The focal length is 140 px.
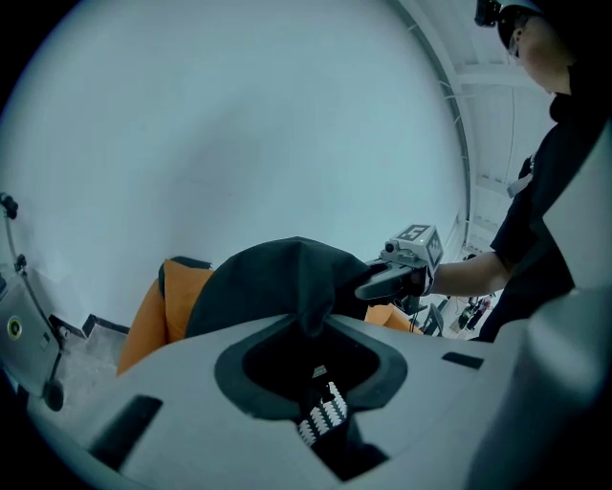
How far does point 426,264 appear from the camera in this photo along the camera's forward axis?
0.690ft

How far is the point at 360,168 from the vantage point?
0.656 meters

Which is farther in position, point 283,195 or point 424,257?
point 283,195

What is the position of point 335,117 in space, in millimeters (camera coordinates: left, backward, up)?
(-122, -489, 545)

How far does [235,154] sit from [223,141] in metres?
0.060

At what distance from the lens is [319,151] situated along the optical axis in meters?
0.530

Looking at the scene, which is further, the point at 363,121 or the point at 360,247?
the point at 360,247

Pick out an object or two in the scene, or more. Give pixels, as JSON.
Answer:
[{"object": "black backpack", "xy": [278, 277]}]

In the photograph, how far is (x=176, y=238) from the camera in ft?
1.342

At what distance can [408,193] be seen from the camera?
0.934 m

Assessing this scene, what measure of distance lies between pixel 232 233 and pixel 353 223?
603 millimetres

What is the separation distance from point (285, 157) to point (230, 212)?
282 millimetres

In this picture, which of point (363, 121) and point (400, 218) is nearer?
point (363, 121)

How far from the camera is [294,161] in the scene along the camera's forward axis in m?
0.499

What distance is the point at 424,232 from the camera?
230 mm

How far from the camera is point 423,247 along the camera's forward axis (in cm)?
21.1

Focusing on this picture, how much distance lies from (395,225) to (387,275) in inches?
37.57

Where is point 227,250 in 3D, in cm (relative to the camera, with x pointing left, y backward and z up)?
(30.5, -51.6, -1.9)
